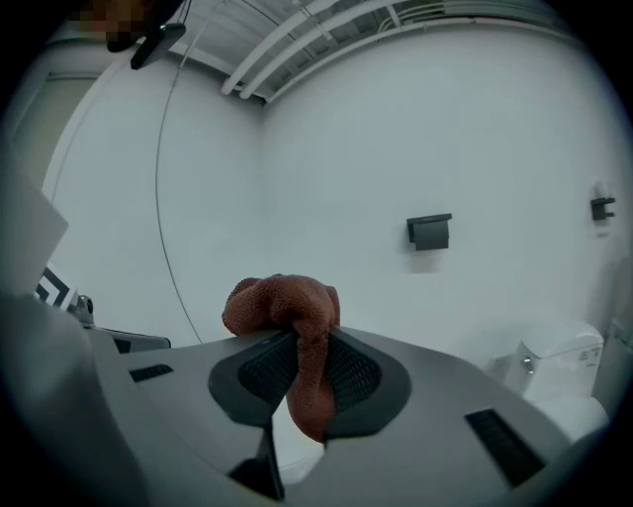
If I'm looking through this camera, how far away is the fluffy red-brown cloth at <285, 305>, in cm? 9.0 cm
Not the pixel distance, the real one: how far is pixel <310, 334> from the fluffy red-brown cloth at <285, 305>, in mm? 24 mm
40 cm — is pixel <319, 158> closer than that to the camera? nope
